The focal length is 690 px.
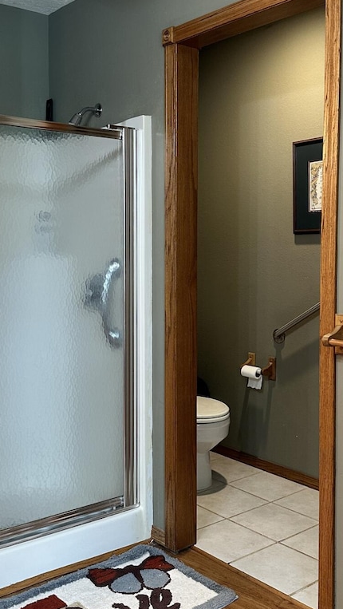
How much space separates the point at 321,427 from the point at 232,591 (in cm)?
76

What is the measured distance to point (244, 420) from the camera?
3958 mm

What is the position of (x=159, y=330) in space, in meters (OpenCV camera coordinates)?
(-0.05, 0.11, 2.82)

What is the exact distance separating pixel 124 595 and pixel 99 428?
2.08 feet

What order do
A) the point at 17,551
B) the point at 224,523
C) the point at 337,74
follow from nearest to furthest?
the point at 337,74
the point at 17,551
the point at 224,523

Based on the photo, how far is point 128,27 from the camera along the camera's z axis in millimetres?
2866

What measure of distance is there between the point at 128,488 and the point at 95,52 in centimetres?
191

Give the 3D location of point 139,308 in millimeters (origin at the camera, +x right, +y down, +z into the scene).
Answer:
(-131, 16, 2859)

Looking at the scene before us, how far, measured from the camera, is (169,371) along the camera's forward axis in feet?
9.12

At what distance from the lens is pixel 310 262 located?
11.7ft

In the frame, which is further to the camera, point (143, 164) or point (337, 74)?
point (143, 164)

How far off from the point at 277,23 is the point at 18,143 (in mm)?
1782

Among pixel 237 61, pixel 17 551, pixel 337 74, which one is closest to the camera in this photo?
pixel 337 74

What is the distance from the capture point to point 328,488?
86.5 inches

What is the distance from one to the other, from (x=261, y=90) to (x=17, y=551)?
2.57m

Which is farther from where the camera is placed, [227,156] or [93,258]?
[227,156]

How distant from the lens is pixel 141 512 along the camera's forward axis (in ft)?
9.47

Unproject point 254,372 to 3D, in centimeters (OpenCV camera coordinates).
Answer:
(44, 36, 371)

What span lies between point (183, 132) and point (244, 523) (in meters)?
1.73

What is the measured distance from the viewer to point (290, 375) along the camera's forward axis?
3.67 m

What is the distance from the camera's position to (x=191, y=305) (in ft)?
9.16

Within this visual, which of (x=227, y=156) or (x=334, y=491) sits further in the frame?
(x=227, y=156)

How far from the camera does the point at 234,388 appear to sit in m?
4.00
